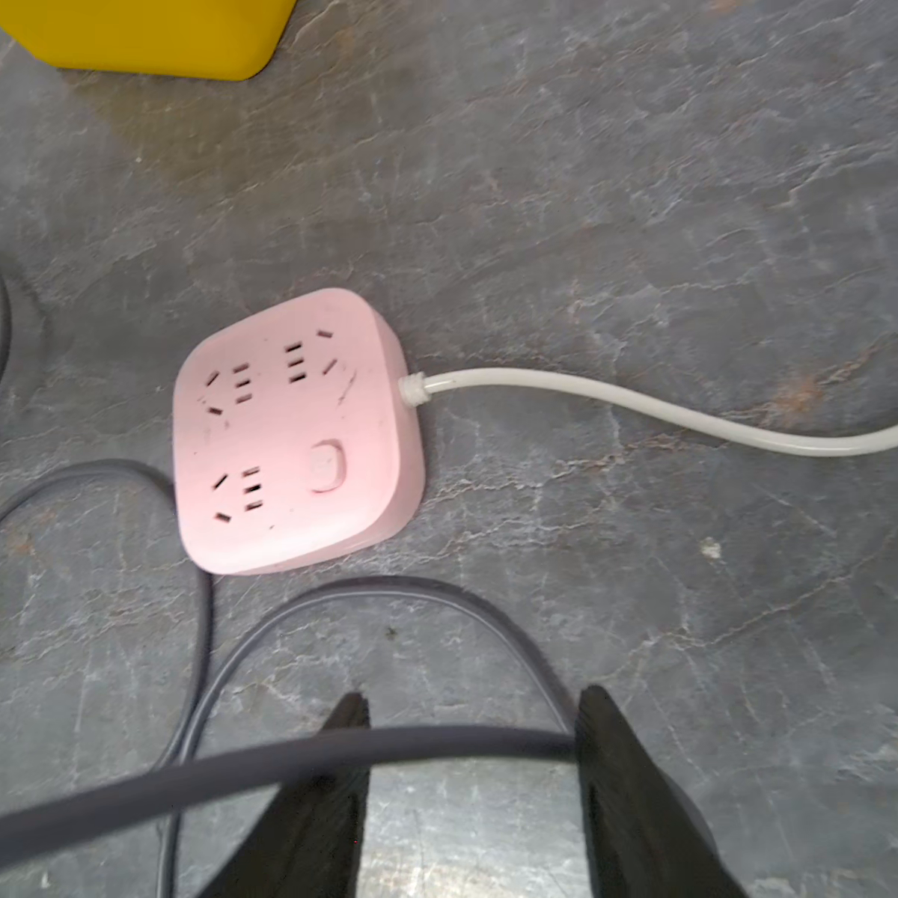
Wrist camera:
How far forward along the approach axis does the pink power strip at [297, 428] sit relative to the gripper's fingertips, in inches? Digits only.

4.3

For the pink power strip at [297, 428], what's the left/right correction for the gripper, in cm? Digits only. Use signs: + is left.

+6.5

